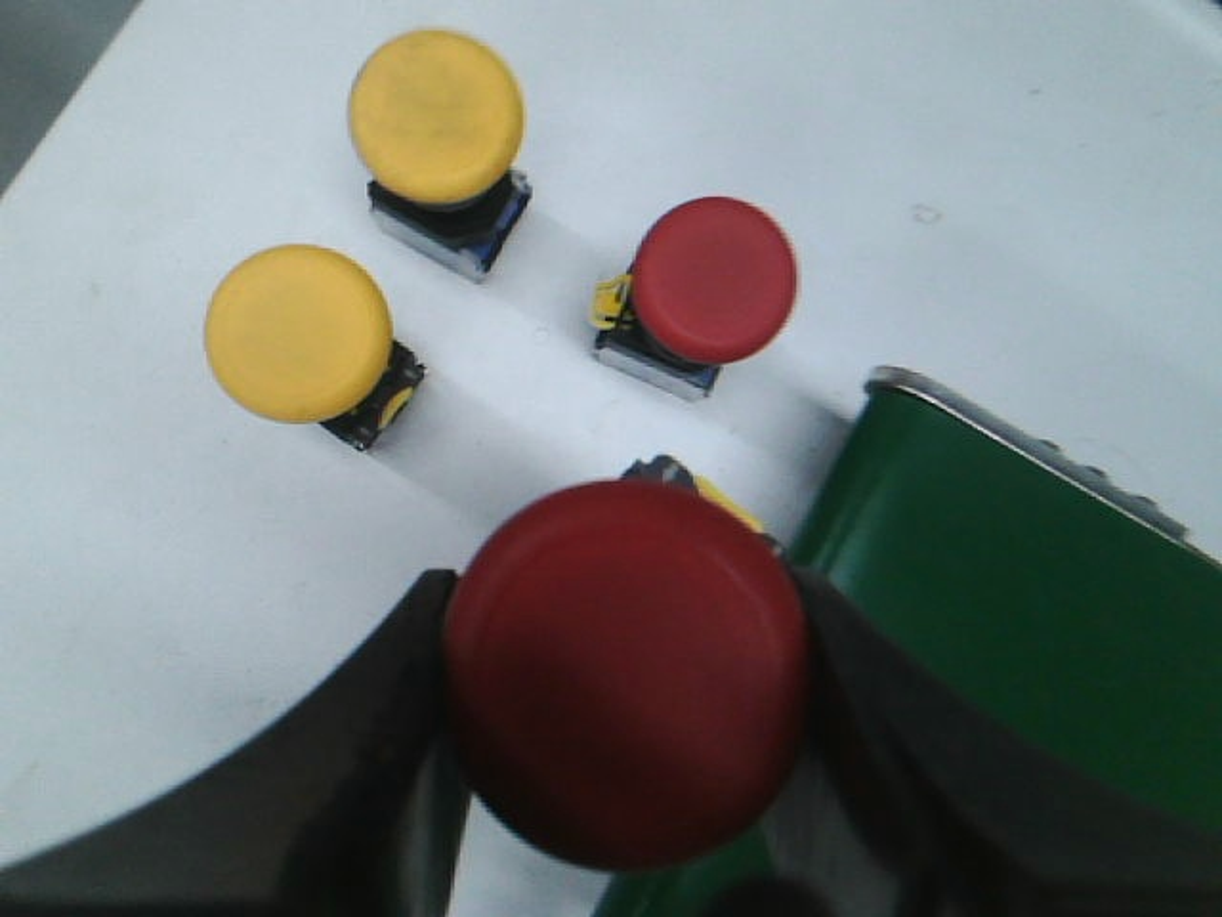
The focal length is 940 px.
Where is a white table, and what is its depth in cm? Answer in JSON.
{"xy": [153, 574], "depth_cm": 25.9}
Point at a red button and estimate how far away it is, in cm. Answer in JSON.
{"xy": [627, 663], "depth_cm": 9.5}
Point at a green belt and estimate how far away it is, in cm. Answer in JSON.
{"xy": [1012, 593], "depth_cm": 21.5}
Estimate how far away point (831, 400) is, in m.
0.284
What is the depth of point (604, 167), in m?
0.282
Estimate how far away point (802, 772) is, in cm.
9.4
